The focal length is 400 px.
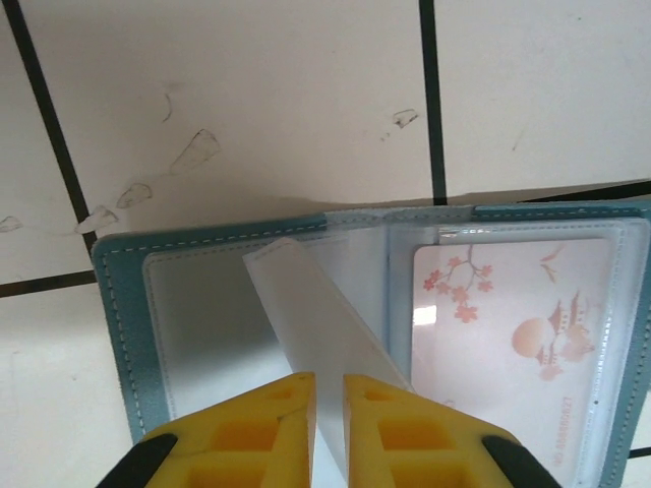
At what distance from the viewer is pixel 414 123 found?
0.109 meters

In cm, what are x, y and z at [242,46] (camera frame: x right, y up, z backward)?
(-2.0, 5.0, -10.1)

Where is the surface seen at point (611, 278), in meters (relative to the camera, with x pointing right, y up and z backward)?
(0.084, -0.009, -0.116)

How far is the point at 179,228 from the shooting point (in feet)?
0.370

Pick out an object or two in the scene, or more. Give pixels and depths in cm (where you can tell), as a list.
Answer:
- clear plastic sleeve (305, 305)
- pink blossom credit card (519, 305): 11.5 cm

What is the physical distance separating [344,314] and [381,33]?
0.073 meters

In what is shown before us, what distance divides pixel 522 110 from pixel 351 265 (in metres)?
0.063

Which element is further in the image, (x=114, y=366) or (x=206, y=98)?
(x=114, y=366)

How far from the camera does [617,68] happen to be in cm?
10.7

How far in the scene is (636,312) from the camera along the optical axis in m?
0.121

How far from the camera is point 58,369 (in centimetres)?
12.4

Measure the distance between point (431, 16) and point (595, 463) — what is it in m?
0.154

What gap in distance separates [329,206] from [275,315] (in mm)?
34

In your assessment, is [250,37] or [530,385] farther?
[530,385]

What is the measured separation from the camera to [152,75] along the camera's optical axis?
0.102 metres

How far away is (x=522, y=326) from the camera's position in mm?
117

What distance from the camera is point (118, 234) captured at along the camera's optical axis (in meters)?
0.111
